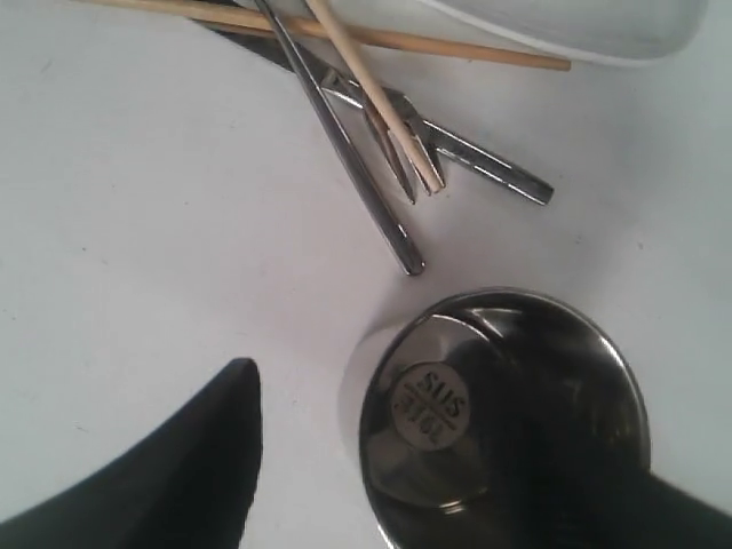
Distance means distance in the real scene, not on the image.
The distance from the spot at pixel x=535, y=263 to the spot at pixel x=499, y=423 is 15 cm.
The spot at pixel x=535, y=263 sits 25 cm from the camera.
The spot at pixel x=602, y=178 appears at a camera distance of 26 cm.
When the spot at pixel x=160, y=296 and the spot at pixel x=658, y=246 are compared by camera distance, the farther is the spot at pixel x=658, y=246.
The spot at pixel x=701, y=245 appears at a camera distance of 26 cm.
As for the spot at pixel x=499, y=423 and the spot at pixel x=47, y=39, the farther away is the spot at pixel x=47, y=39.
As the crow flies, the spot at pixel x=658, y=246 to the spot at pixel x=47, y=39 is 28 cm.
